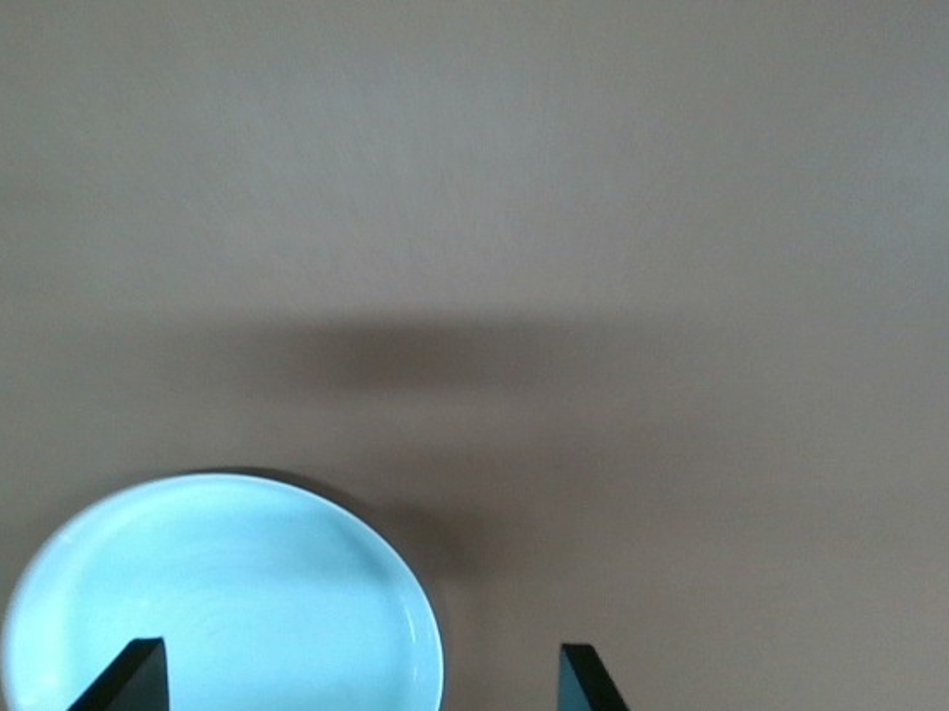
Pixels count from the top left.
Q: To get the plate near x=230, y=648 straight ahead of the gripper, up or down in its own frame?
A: down
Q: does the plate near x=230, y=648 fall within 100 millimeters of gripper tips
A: nope
